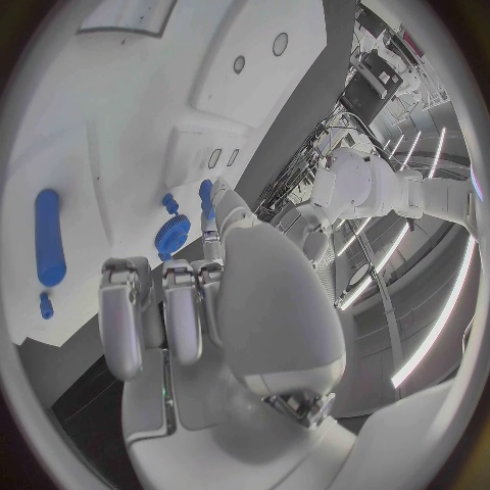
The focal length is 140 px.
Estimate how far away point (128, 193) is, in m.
0.092
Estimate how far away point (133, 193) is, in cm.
9.8
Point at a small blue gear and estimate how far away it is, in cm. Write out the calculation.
Location: (173, 235)
Opposite edges: (158, 249), (188, 220)
Apparent size = √((188 - 158)² + (249 - 220)²) = 42 px
Real size ≈ 5.6 cm
Depth = focal length × real size / apparent size = 140 × 5.6 / 42 = 18.7 cm
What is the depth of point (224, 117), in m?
0.117
